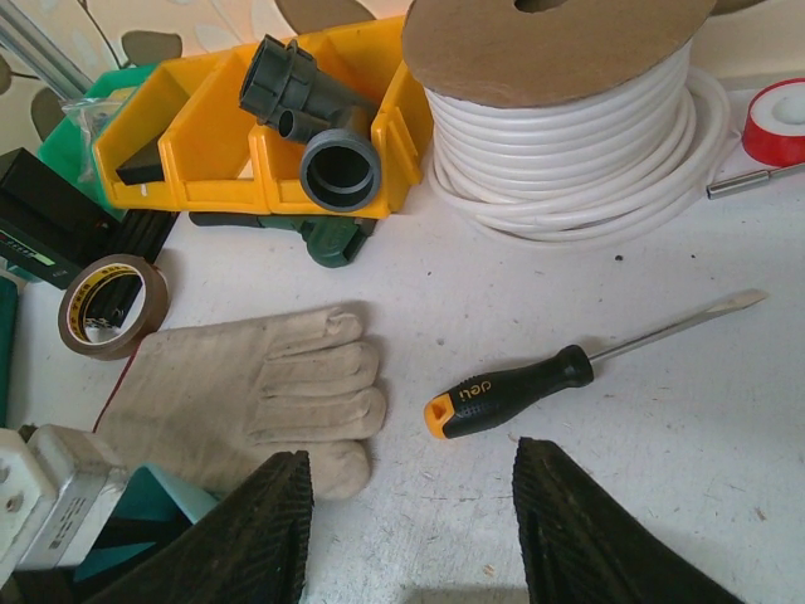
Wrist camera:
Planning a pinch grasp on the tape roll @ column 121, row 264: how wide is it? [cm] Number only.
Answer: 10.0
Is the tape roll @ column 121, row 264 nearer the camera than the teal bin @ column 59, row 151, or is it the reverse?
Answer: tape roll
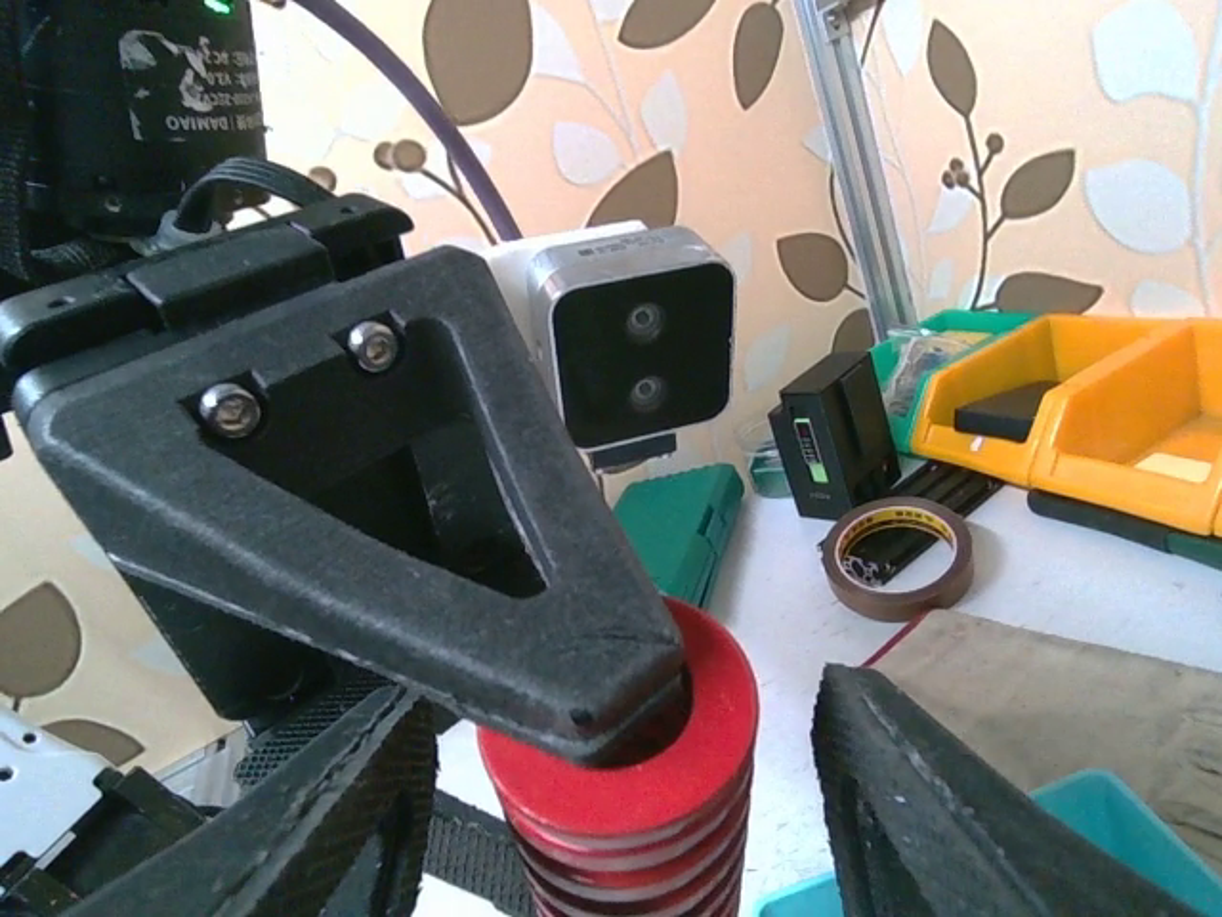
Is the large red spring nearer the camera than the tape roll @ column 919, row 514, or is it the reverse?
Answer: large red spring
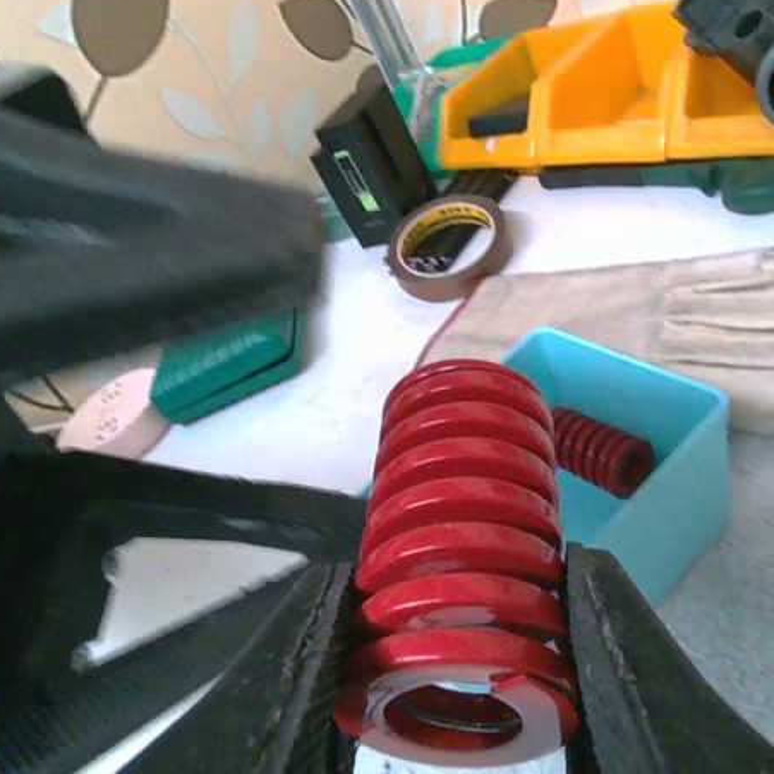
Is the teal bin @ column 659, row 529 nearer the camera than the tape roll @ column 450, row 211, or is it the reverse?
Answer: teal bin
